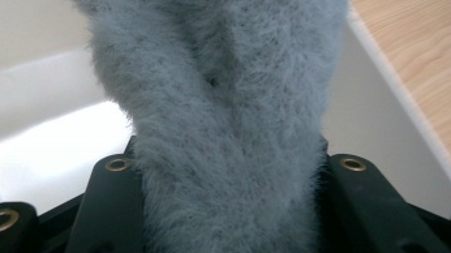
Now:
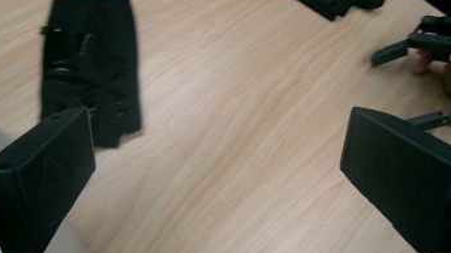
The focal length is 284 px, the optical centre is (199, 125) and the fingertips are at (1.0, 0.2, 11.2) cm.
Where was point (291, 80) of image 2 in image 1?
[435, 53]
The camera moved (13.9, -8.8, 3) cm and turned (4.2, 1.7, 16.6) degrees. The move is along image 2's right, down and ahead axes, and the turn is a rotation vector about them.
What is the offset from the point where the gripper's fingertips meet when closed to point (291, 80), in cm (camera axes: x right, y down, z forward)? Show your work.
Same point in image 1: (435, 53)
Lens distortion: small
Corrected for the turn = (435, 53) rotated by (-4.2, -1.7, -16.6) degrees = (390, 16)
Disparity in x = 390 - 291 = 99 px
Pixels from centre = 390 - 199 = 191 px
Depth = (focal length * move right - pixels from centre * move ahead) / disparity = (284 * 13.9 - 191 * 3) / 99 = (3947.6 - 573) / 99 = 3374.6 / 99 = 34.1 cm
Right of the camera = (x - centre x) * depth / focal length = (291 - 199) * 34.1 / 284 = 11.0 cm
Down from the camera = (y - centre y) * depth / focal length = (80 - 125) * 34.1 / 284 = -5.4 cm
From the fingertips = (right, down, depth) - fingertips = (11.0, -5.4, 34.1) - (1.0, 0.2, 11.2) = (10.0, -5.6, 22.9) cm
Would closing now pinch that exact spot? no
